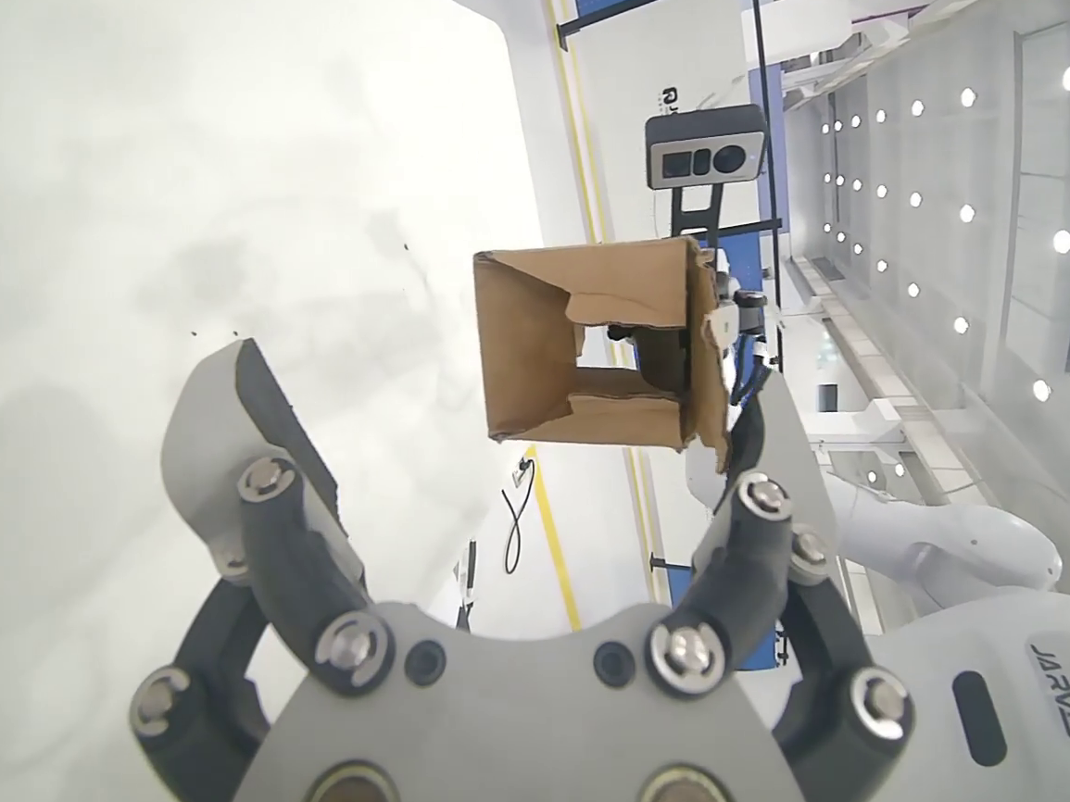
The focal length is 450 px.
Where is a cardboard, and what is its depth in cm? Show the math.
Position in the image: (537, 297)
Edges: (483, 368), (720, 351)
Apparent size = sqrt((720 - 483)**2 + (368 - 351)**2) = 238 px
Physical size ~ 9.3 cm
Depth = focal length * physical size / apparent size = 450 * 9.3 / 238 = 17.6 cm
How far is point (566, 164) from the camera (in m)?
2.77
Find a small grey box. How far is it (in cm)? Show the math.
Position in the image: (719, 144)
Edges: (647, 153), (765, 140)
Apparent size = sqrt((765 - 647)**2 + (153 - 140)**2) = 119 px
Physical size ~ 6.5 cm
Depth = focal length * physical size / apparent size = 450 * 6.5 / 119 = 24.6 cm
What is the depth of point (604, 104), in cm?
281.4
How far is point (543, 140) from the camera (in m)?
2.46
